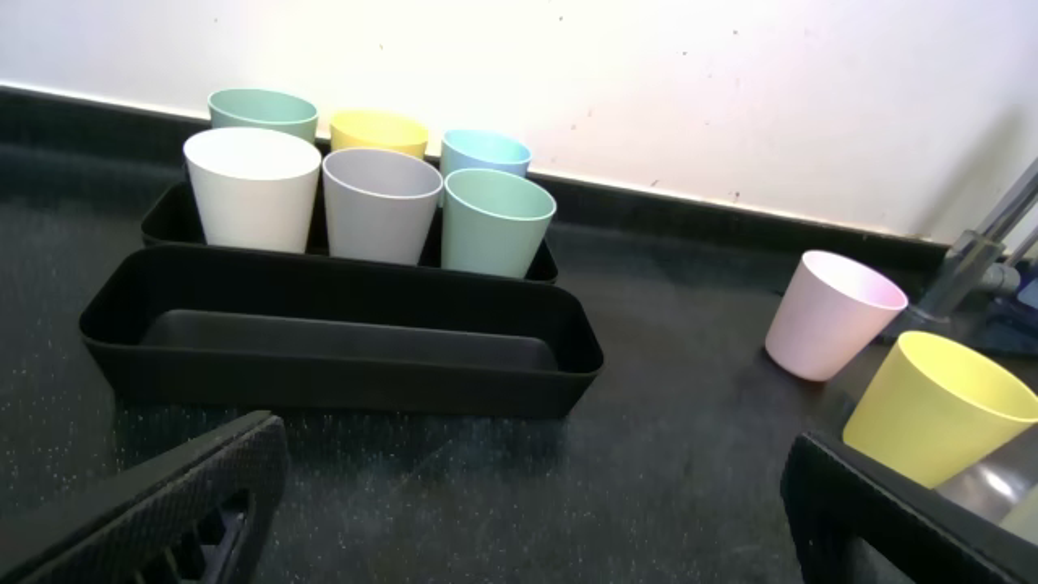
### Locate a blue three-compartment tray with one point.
The camera can't see the blue three-compartment tray from here.

### Locate a yellow cup with one point.
<939, 404>

